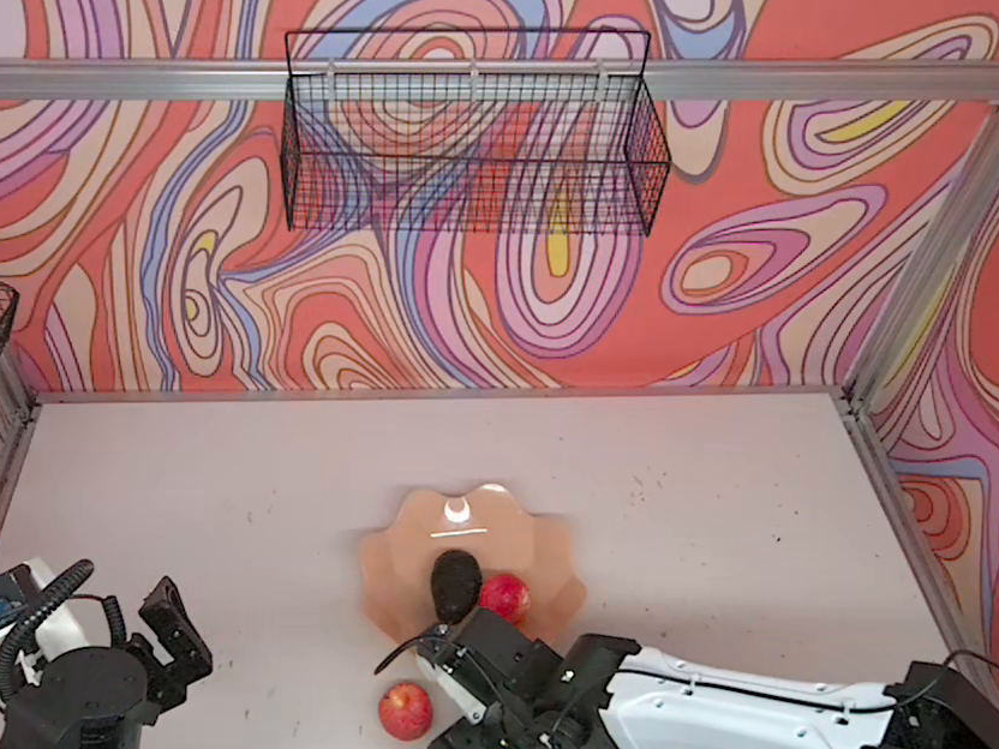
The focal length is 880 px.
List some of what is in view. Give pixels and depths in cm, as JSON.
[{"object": "pink faceted fruit bowl", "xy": [396, 557], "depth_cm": 102.1}, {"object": "dark avocado", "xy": [455, 579], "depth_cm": 98.7}]
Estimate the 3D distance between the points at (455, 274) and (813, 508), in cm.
54.7
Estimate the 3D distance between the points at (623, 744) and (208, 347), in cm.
82.1
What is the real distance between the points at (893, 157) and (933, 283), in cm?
19.0
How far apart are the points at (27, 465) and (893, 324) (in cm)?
117.3
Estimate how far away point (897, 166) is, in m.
1.03
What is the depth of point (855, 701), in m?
0.50
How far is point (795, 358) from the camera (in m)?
1.25
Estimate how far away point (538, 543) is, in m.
1.05
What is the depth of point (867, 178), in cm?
104.0
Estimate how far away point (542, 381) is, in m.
1.27
